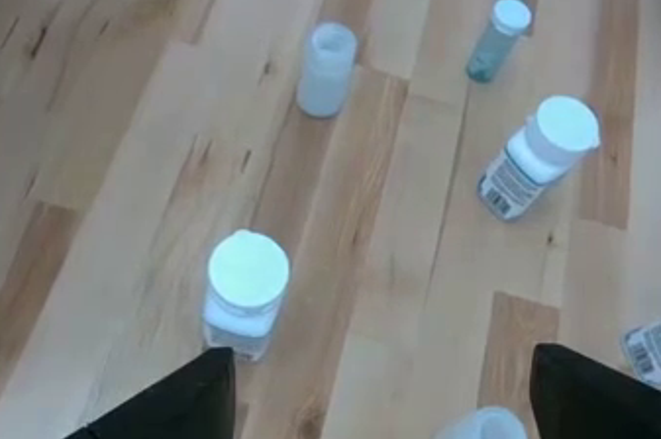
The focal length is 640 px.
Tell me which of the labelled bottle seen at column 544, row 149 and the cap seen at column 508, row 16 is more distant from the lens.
Probably the cap.
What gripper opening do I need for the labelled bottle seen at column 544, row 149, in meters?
Close to 0.038 m.
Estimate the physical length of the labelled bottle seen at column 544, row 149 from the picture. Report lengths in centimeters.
Probably 9.0 cm.
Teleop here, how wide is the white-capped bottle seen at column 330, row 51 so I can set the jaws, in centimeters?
3.2 cm
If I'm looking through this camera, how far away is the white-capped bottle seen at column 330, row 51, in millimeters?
Roughly 396 mm.
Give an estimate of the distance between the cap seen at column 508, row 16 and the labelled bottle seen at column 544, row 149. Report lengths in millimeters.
Close to 116 mm.
